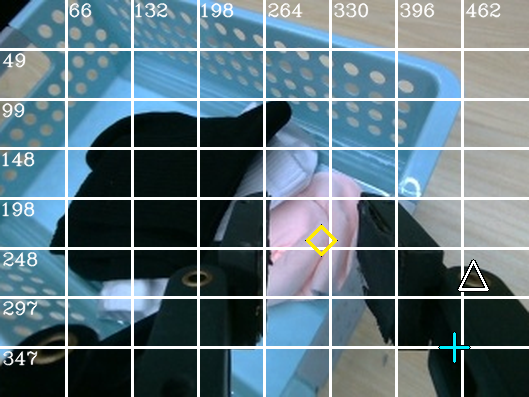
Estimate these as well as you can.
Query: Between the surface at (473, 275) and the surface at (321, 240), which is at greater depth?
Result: the surface at (321, 240)
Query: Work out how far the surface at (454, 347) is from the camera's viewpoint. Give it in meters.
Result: around 0.064 m
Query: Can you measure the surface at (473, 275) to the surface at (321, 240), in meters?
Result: around 0.138 m
